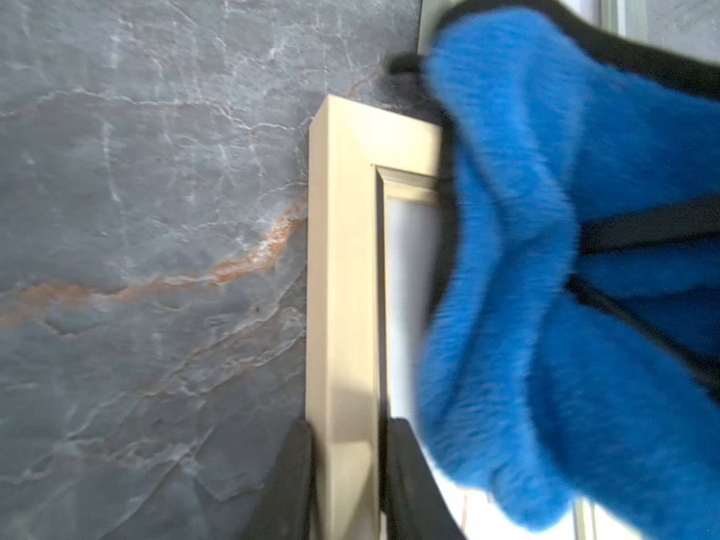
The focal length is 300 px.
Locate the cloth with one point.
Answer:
[559, 280]

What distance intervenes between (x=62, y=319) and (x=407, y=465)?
0.09 m

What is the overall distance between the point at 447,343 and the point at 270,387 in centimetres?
6.0

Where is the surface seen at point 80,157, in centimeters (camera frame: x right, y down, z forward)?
(-7.8, -2.9, 7.7)

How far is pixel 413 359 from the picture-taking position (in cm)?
11.6

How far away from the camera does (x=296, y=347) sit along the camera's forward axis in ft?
0.33

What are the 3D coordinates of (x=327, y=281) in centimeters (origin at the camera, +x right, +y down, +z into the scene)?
(-1.0, 0.3, 8.9)

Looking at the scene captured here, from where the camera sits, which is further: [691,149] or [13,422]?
[691,149]

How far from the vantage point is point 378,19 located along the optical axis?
0.416 feet

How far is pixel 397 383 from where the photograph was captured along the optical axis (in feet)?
0.37

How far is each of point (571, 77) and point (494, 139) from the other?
0.127ft

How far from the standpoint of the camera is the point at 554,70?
0.335ft

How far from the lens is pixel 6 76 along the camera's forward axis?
7.1 centimetres

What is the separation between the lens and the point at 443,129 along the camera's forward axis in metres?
0.11

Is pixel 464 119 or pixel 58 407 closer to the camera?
pixel 58 407

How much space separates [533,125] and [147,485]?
0.500 feet

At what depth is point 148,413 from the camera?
8.0cm
